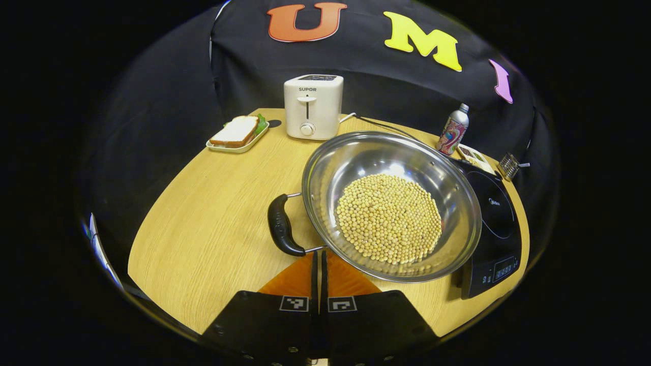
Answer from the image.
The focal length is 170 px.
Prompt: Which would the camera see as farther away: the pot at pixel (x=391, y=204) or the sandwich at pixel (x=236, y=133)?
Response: sandwich

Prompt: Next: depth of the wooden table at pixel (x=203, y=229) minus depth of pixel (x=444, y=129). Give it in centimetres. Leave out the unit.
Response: -15.7

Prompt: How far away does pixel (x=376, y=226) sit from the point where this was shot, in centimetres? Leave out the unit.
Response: 21.1

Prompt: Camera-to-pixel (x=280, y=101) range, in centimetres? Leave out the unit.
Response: 56.0

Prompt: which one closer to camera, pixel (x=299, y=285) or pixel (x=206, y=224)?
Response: pixel (x=299, y=285)

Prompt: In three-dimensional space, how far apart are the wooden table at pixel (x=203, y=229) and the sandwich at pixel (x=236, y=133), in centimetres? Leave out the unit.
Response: 24.9

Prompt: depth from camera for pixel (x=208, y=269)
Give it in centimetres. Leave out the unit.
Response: 15.0

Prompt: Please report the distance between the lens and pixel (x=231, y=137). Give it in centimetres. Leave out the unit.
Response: 31.1

